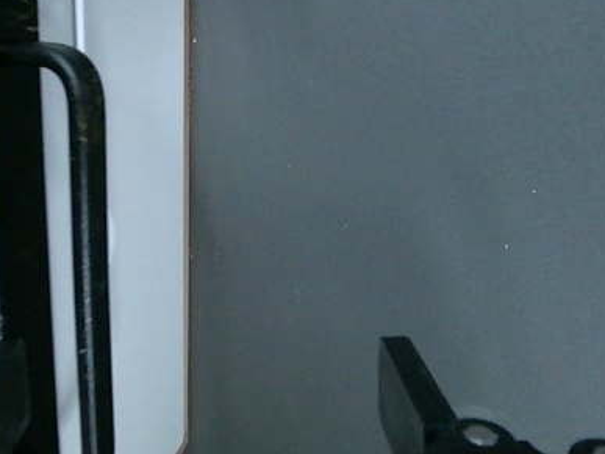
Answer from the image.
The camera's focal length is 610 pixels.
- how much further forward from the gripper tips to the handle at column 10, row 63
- 0.034 meters.
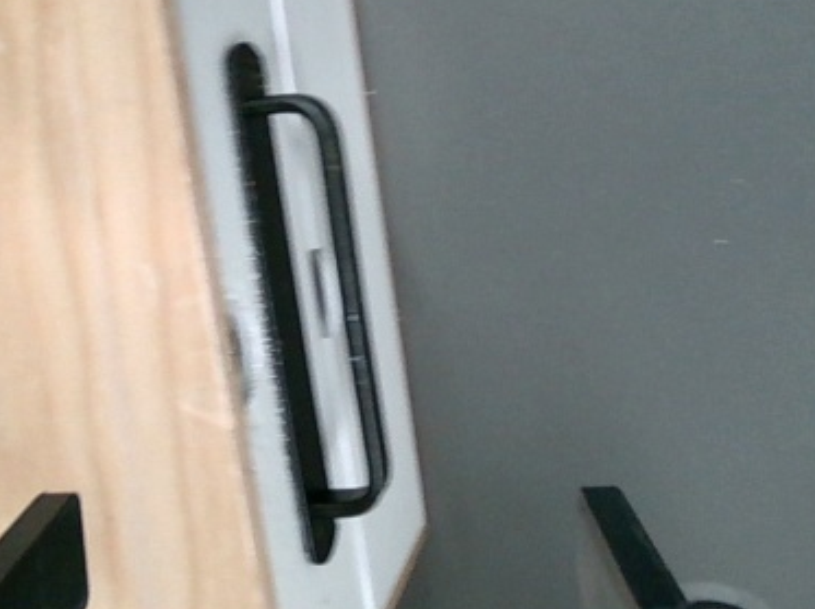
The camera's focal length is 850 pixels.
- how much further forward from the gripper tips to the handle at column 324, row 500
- 0.166 meters.
